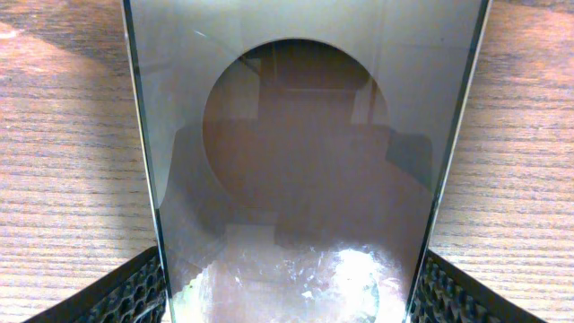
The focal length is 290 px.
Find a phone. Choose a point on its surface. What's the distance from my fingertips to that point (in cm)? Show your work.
Where the fingertips would meet: pixel (286, 265), depth ≈ 9.5 cm
Phone: pixel (301, 93), depth ≈ 7.5 cm
Ahead = object depth - fingertip depth = 7.5 - 9.5 = -2.0 cm
Right of the fingertips ≈ 0.4 cm
Down from the fingertips ≈ -5.1 cm
Total distance = sqrt(ahead^2 + right^2 + down^2) = sqrt((-2.0)^2 + 0.4^2 + (-5.1)^2) = 5.5 cm
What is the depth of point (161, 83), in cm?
7.3
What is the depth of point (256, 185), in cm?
8.4
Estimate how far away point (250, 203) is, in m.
0.09
